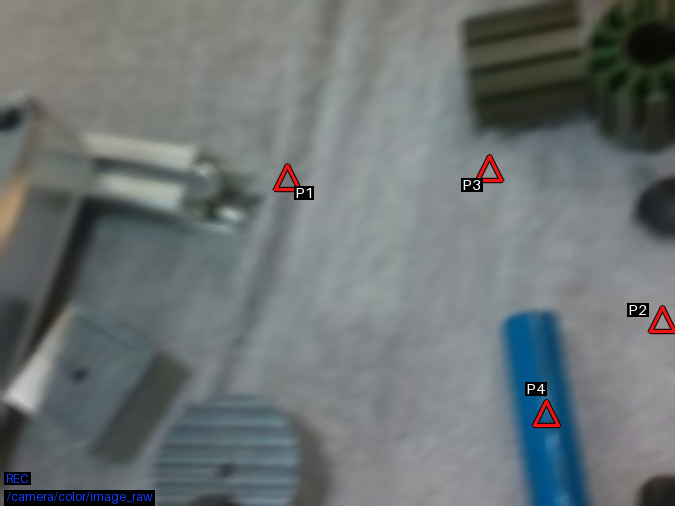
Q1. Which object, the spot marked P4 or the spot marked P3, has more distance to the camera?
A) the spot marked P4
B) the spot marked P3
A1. B)

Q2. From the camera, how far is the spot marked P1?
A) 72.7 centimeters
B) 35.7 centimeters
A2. B)

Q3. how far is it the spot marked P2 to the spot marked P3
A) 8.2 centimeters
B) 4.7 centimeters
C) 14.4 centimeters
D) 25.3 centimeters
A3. A)

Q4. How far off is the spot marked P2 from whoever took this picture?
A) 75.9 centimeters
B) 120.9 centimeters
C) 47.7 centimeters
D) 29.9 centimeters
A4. D)

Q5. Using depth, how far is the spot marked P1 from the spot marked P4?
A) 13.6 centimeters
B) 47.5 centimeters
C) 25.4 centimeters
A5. A)

